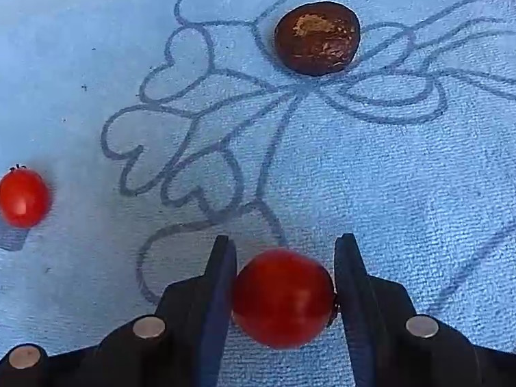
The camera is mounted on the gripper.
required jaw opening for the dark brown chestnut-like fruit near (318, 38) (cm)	3.9
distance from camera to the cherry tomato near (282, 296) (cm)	10.0
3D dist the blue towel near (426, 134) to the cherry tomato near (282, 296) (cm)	9.7
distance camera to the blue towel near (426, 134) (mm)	166
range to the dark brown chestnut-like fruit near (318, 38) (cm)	17.9
